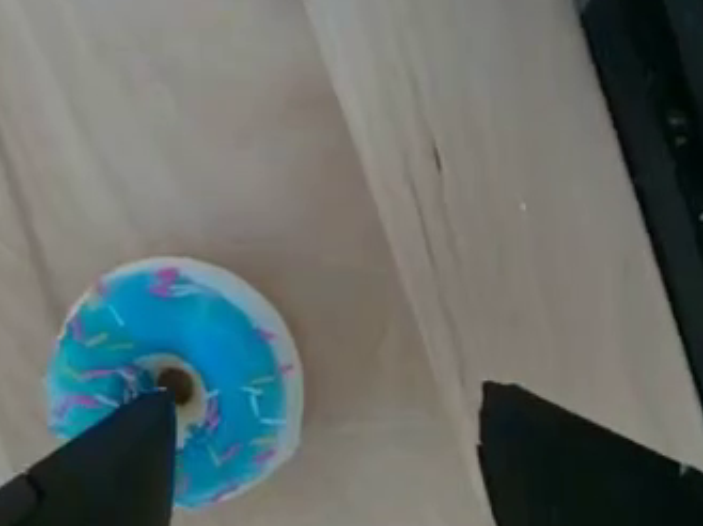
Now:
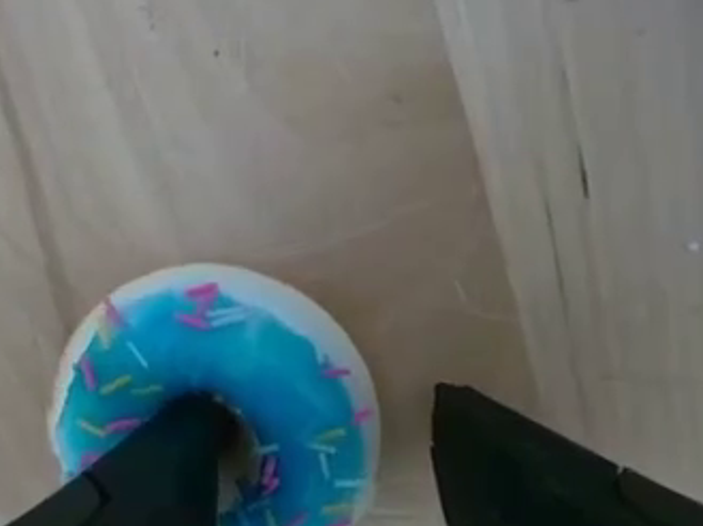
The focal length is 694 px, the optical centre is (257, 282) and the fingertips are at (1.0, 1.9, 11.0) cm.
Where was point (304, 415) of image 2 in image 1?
[241, 370]
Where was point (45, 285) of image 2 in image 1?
[31, 269]
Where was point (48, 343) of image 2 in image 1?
[36, 316]
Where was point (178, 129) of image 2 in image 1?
[130, 152]
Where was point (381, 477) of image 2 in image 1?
[305, 419]
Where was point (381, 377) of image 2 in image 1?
[299, 333]
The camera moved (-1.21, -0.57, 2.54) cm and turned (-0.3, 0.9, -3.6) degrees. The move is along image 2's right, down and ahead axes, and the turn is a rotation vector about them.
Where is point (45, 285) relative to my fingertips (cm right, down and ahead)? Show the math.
Same point in image 1: (31, 269)
Lens distortion: small
With the camera's turn undone = (31, 269) rotated by (0.3, -0.9, 3.6) degrees = (20, 251)
Parallax in y = 251 - 285 = -34 px
Pixels from centre = 251 - 282 = -31 px
Depth = (focal length * move down - pixels from centre * move ahead) / parallax = (694 * (-0.57) - (-31) * 2.54) / (-34) = (-395.58 - (-78.74)) / (-34) = -316.84 / (-34) = 9.3 cm
Right of the camera = (x - centre x) * depth / focal length = (45 - 257) * 9.3 / 694 = -2.8 cm
Down from the camera = (y - centre y) * depth / focal length = (285 - 282) * 9.3 / 694 = 0.0 cm
From the fingertips = (right, down, depth) - fingertips = (-2.8, 0.0, 9.3) - (1.0, 1.9, 11.0) = (-3.8, -1.9, -1.7) cm
Between the fingers? no
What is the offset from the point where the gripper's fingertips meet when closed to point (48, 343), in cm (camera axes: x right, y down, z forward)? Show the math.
Same point in image 1: (36, 316)
Lens distortion: small
With the camera's turn undone = (36, 316) rotated by (0.3, -0.9, 3.6) degrees = (22, 298)
Parallax in y = 298 - 343 = -45 px
Pixels from centre = 298 - 282 = 16 px
Depth = (focal length * move down - pixels from centre * move ahead) / parallax = (694 * (-0.57) - 16 * 2.54) / (-45) = (-395.58 - 40.64) / (-45) = -436.22 / (-45) = 9.7 cm
Right of the camera = (x - centre x) * depth / focal length = (48 - 257) * 9.7 / 694 = -2.9 cm
Down from the camera = (y - centre y) * depth / focal length = (343 - 282) * 9.7 / 694 = 0.9 cm
From the fingertips = (right, down, depth) - fingertips = (-2.9, 0.9, 9.7) - (1.0, 1.9, 11.0) = (-3.9, -1.0, -1.3) cm
Between the fingers? maybe
